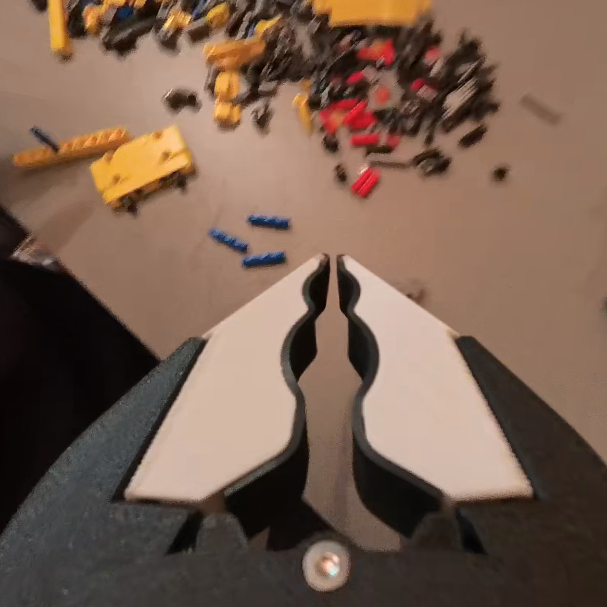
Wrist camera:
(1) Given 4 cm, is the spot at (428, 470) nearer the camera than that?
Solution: no
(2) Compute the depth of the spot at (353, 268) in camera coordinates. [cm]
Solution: 12.5
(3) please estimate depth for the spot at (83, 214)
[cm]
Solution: 26.0
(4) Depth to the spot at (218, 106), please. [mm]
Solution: 255
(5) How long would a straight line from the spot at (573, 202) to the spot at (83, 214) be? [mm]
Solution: 274
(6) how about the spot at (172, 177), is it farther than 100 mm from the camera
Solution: yes
